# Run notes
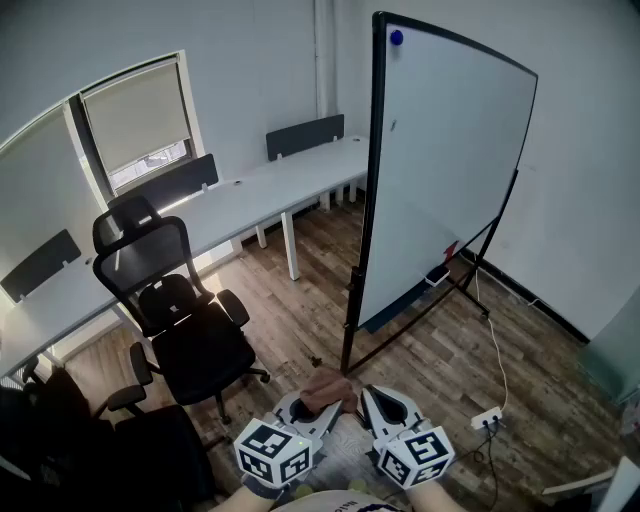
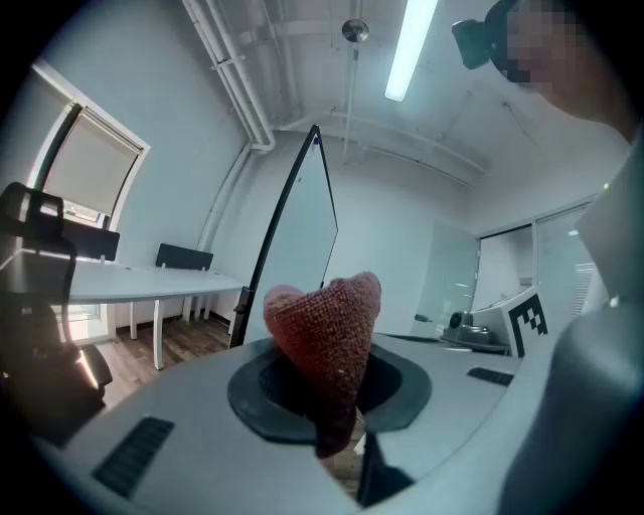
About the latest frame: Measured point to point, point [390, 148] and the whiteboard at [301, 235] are 2.19 metres apart.
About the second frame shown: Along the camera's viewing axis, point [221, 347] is 1.49 metres out.
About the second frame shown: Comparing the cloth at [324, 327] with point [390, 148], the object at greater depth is point [390, 148].
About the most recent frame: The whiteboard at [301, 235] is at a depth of 0.63 metres.
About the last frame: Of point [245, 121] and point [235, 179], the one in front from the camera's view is point [245, 121].
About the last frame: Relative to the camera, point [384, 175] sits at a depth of 2.06 metres.
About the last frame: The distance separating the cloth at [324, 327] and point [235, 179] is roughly 2.66 metres.
